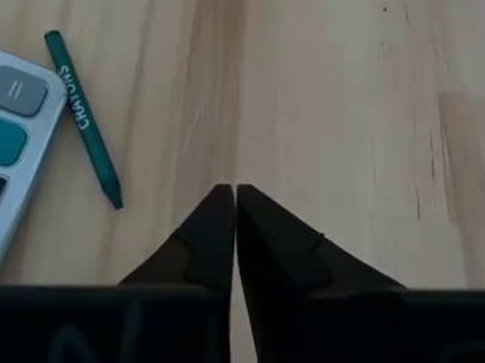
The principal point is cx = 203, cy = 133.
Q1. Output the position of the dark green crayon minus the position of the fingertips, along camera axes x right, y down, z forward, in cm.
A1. (-6.2, -2.5, 7.3)

